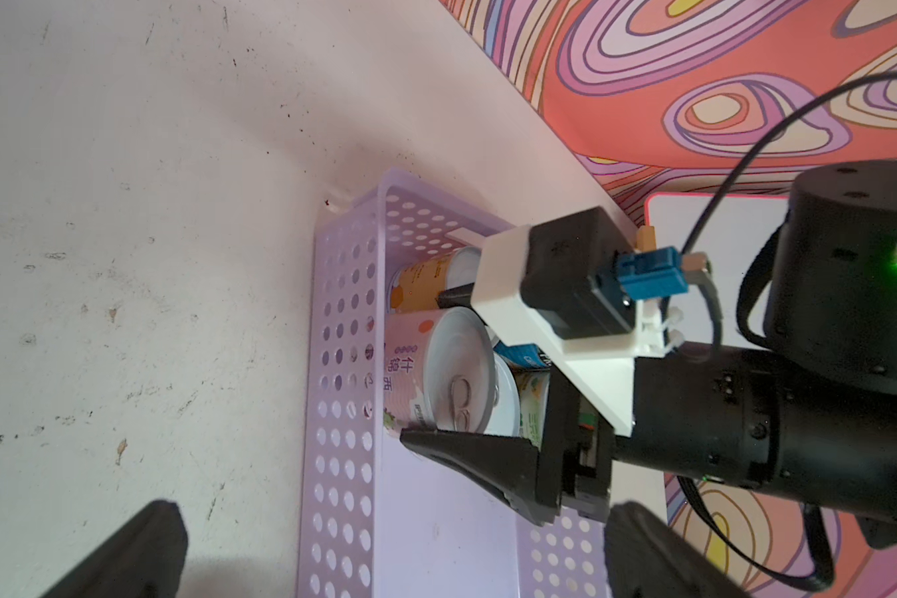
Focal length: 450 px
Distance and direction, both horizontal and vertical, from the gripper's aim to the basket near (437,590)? Centering the claw on the basket near (437,590) means moving it 1.3 inches right and 10.3 inches down.
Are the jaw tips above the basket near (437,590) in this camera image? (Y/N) Y.
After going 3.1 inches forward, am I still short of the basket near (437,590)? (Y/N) Y
